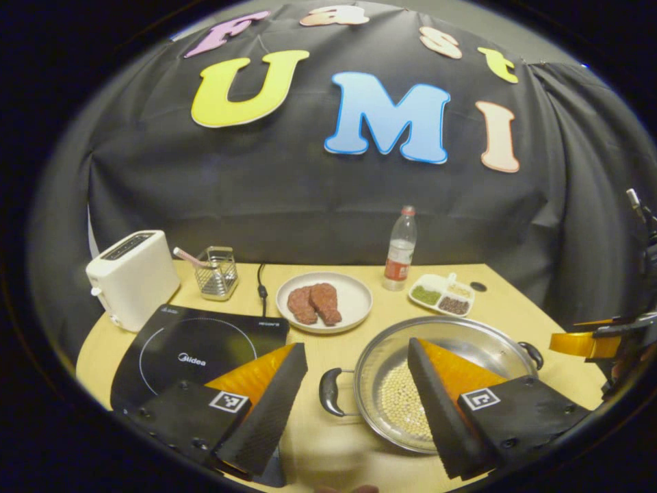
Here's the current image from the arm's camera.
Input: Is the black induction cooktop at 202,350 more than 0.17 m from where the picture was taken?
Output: Yep
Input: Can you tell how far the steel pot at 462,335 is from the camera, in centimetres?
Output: 30.0
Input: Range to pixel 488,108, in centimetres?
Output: 46.1
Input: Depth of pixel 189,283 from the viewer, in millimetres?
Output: 545
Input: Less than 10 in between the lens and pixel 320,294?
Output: Nope
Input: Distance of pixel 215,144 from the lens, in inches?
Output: 19.9
